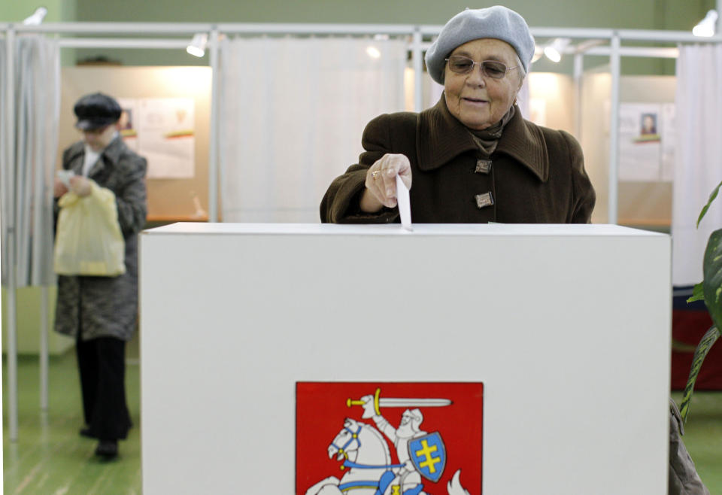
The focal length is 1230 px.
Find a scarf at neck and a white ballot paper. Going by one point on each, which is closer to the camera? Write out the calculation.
Scarf at neck: pixel (492, 133), depth ≈ 254.6 cm
White ballot paper: pixel (404, 204), depth ≈ 188.7 cm
Comparison: 188.7 < 254.6
Closer to the camera: white ballot paper
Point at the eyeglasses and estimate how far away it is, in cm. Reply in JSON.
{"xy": [483, 65], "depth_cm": 248.7}
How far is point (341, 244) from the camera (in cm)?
171.8
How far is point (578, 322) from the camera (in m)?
1.73
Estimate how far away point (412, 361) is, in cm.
172.9
